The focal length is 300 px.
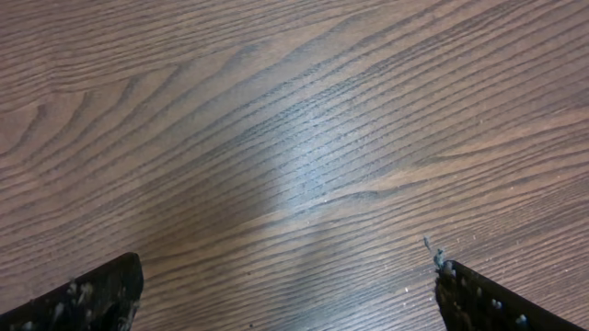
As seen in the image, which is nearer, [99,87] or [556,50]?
[99,87]

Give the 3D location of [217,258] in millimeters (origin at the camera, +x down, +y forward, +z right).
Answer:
(64, 205, -54)

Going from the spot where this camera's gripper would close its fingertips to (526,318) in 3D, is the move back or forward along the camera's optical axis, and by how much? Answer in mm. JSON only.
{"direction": "back", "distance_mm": 34}

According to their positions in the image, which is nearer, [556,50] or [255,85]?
[255,85]

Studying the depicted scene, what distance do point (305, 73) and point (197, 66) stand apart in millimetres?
77

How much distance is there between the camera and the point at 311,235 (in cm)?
21.2

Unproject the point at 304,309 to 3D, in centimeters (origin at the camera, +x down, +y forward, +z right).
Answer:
(10.1, 20.9, 0.6)

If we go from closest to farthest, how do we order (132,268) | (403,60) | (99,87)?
(132,268)
(99,87)
(403,60)

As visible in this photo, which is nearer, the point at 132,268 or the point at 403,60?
the point at 132,268

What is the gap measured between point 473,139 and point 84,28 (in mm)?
294

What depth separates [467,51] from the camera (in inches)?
9.08

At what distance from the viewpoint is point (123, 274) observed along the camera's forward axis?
0.276 feet

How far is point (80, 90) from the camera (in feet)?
0.667

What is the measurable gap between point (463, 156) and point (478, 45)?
0.089 m

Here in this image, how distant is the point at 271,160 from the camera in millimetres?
212

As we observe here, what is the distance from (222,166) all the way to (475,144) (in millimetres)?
190

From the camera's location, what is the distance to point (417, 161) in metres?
0.222

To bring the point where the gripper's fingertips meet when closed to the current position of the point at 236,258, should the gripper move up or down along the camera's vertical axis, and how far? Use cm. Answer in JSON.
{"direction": "down", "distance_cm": 3.1}

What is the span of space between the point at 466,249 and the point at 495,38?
167 millimetres

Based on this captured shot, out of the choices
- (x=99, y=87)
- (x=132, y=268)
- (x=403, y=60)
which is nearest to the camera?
(x=132, y=268)

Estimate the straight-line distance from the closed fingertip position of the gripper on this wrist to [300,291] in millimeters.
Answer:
127

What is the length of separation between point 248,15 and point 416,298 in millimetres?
240

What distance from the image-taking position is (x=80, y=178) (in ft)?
0.657

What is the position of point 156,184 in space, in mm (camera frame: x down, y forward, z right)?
(13, 204, -95)

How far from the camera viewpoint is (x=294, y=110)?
8.50 inches

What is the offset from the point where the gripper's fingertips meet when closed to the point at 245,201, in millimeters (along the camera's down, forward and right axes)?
(-9, 114, -34)

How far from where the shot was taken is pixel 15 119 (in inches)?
7.82
